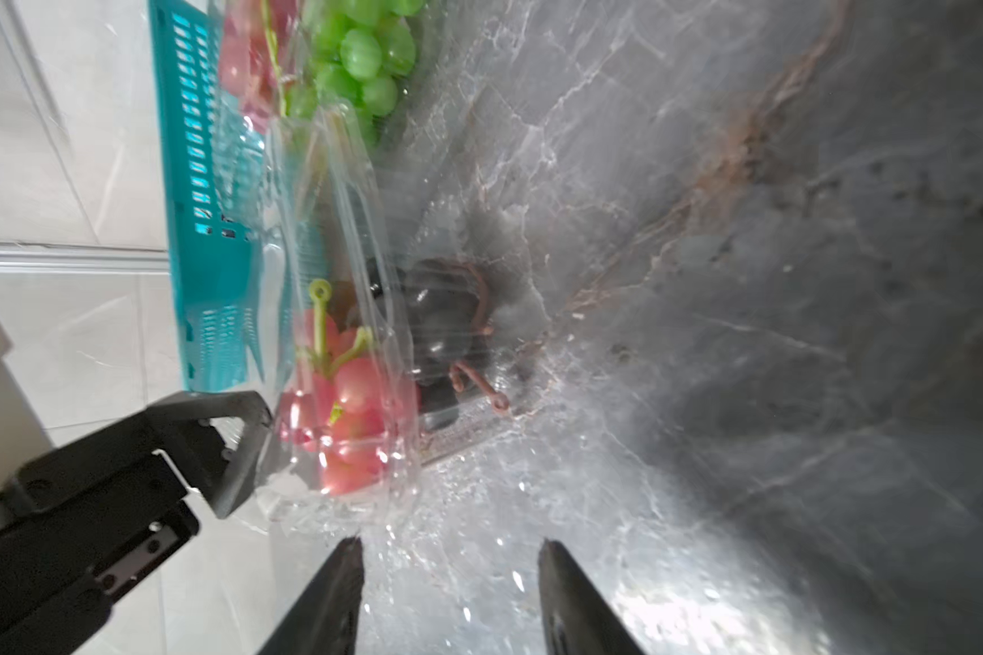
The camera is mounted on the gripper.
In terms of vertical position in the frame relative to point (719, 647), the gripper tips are further up.
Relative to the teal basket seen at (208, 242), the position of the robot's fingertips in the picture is lower.
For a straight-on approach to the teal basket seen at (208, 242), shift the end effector 156 millimeters to the left and 33 millimeters up.
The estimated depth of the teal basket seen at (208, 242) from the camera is 238 millimeters.
